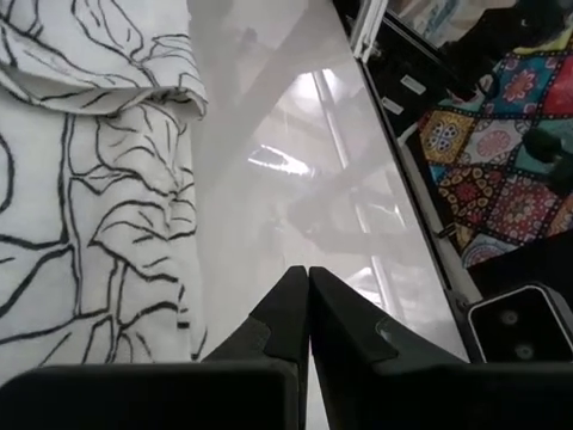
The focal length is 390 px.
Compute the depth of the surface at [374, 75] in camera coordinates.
Relative to the camera, the surface at [374, 75] sits at a depth of 55.4 cm.

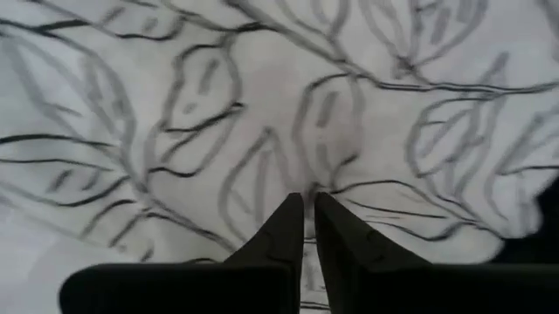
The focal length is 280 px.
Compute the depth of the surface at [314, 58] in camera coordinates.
Relative to the camera, the surface at [314, 58] sits at a depth of 9.8 cm.

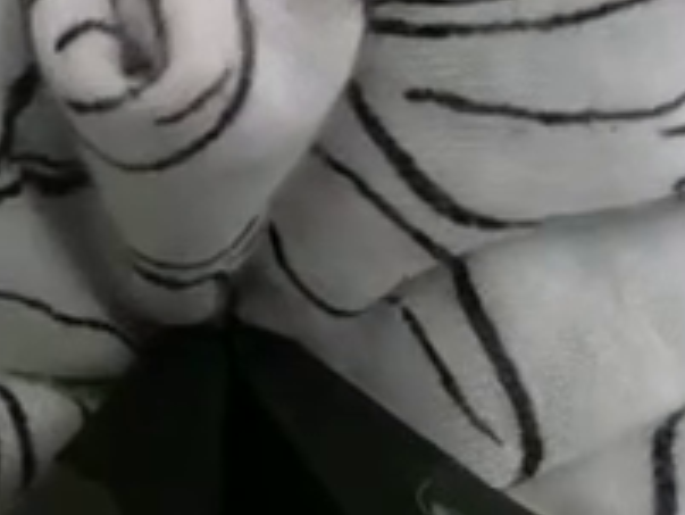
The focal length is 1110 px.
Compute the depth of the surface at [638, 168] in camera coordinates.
Relative to the camera, the surface at [638, 168] sits at a depth of 10.5 cm.

